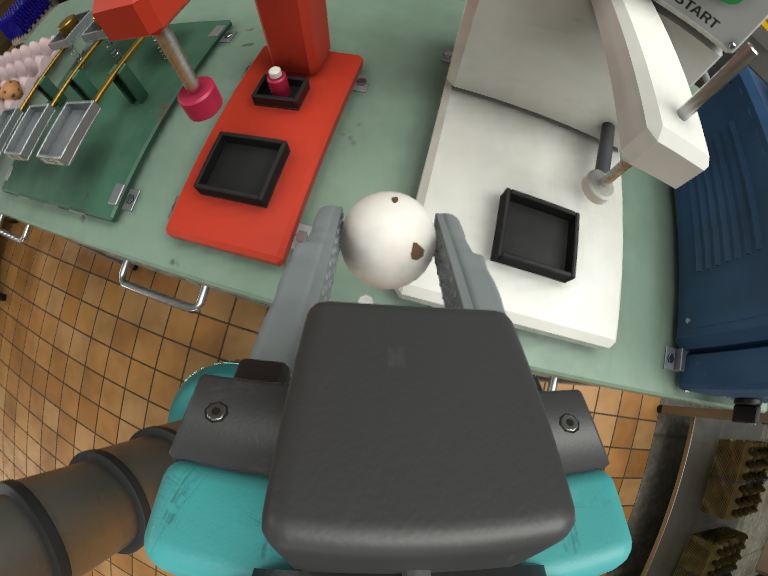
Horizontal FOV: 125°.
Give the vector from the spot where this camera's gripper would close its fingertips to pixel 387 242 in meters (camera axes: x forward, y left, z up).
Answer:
(-0.033, 0.001, -0.013)

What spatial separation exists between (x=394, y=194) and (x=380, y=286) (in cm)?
4.0

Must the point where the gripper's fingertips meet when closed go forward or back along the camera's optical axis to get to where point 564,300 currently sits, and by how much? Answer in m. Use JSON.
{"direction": "forward", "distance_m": 0.091}

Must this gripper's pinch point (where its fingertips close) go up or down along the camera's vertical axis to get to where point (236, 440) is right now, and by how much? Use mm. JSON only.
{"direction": "down", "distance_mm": 56}

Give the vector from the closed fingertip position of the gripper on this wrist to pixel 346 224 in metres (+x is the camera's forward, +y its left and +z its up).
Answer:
(-0.022, 0.018, -0.004)

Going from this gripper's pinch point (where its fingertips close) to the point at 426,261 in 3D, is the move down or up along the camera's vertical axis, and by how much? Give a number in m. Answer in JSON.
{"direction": "down", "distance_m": 0.019}

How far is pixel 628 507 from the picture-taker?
1013 mm

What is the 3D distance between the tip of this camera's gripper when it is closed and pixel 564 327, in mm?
177

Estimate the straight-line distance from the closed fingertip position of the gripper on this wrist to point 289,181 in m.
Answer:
0.15

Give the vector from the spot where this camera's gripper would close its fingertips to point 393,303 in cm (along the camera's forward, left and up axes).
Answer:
(11.6, -0.6, -4.2)

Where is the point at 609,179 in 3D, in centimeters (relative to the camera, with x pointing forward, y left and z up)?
(15.9, -12.3, 5.9)

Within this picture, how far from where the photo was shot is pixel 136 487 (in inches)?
11.27

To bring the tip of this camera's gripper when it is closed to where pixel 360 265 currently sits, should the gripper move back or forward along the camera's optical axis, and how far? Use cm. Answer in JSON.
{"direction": "back", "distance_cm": 2.4}

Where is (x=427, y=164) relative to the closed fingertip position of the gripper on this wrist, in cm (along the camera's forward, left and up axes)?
(11.5, -3.4, 7.3)

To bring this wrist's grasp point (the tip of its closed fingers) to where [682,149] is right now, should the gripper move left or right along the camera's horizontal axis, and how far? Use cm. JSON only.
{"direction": "right", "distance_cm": 12.0}

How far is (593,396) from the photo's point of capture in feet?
3.64

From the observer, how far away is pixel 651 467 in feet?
3.45

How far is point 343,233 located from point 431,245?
0.04 m

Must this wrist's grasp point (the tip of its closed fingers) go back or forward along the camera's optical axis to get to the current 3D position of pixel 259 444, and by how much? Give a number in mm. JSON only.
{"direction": "back", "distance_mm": 113}

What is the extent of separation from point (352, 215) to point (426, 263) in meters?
0.04
